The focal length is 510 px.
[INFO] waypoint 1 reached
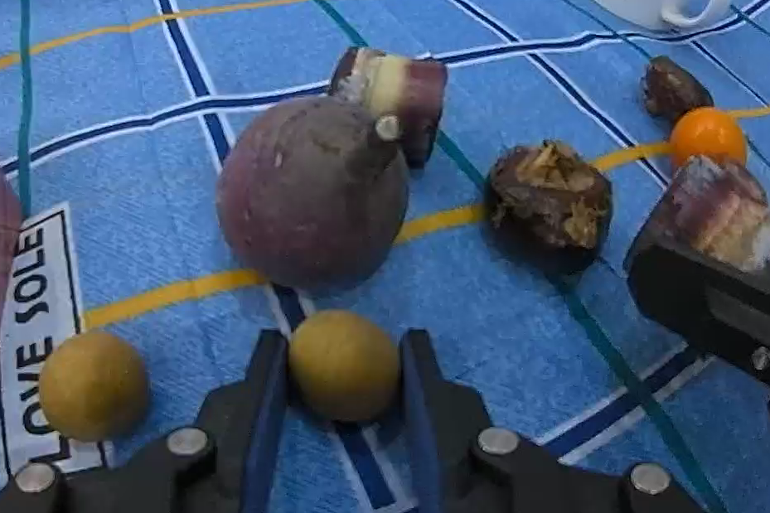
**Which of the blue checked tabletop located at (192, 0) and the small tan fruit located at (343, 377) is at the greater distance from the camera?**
Looks like the blue checked tabletop.

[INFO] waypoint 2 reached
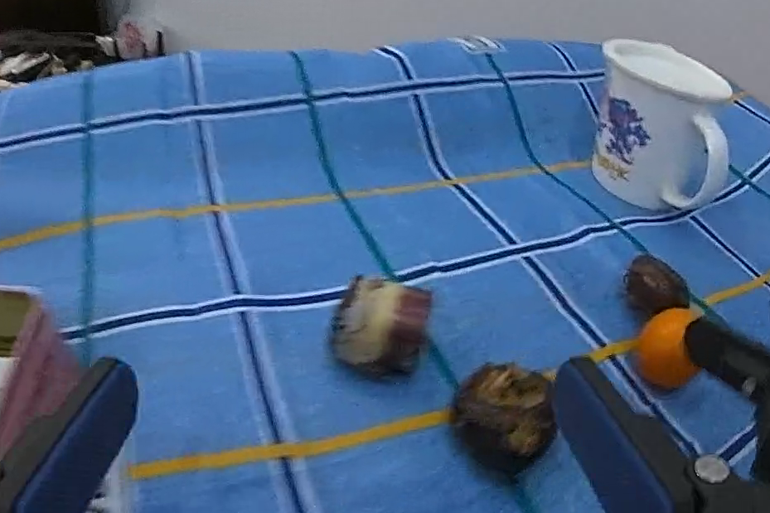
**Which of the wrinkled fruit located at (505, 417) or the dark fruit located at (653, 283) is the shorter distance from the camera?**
the wrinkled fruit

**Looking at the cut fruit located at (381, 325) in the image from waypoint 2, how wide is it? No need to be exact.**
It measures about 4 cm.

